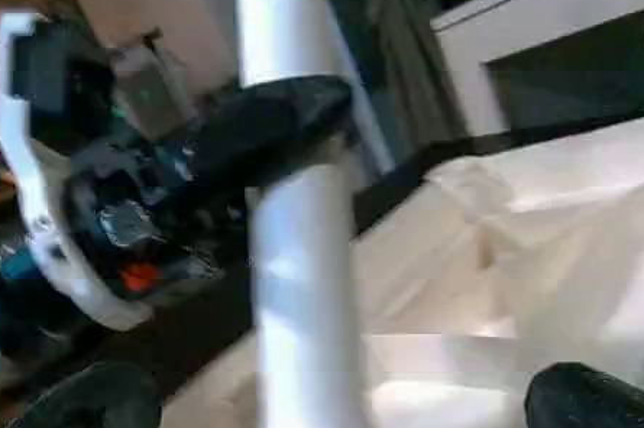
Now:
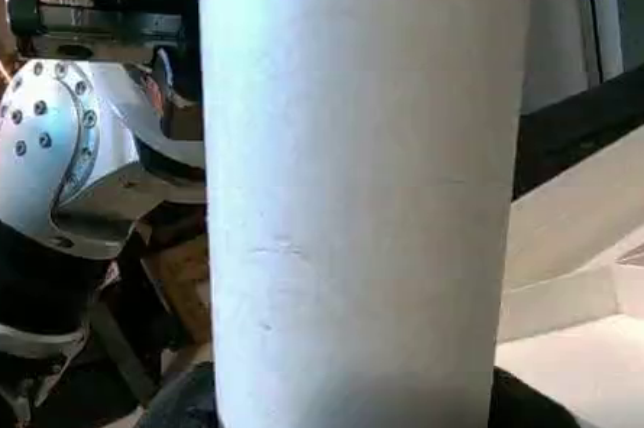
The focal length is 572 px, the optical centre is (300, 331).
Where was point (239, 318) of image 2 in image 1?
moved
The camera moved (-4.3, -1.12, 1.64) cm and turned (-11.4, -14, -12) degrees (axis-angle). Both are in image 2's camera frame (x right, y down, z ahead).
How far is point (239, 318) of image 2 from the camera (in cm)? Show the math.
Same point in image 1: it moved, so can't triangulate
Depth ≈ 7.5 cm
